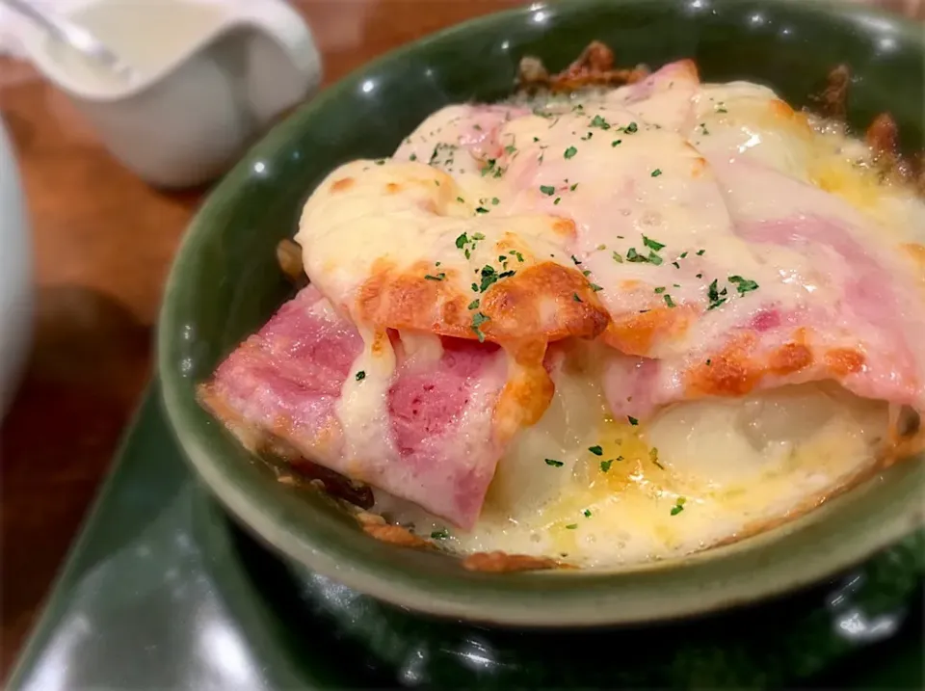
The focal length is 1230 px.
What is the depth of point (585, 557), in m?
0.219
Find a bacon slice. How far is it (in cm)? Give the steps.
Location: (416, 408)
Opposite edges: (225, 361), (500, 451)
Size in pixels = sqrt((500 - 225)**2 + (451 - 361)**2) = 289 px
True size ~ 5.3 cm
Distance = focal length * true size / size in pixels = 1230 * 5.3 / 289 = 22.6 cm
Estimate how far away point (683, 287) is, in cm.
22.7
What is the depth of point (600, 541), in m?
0.220
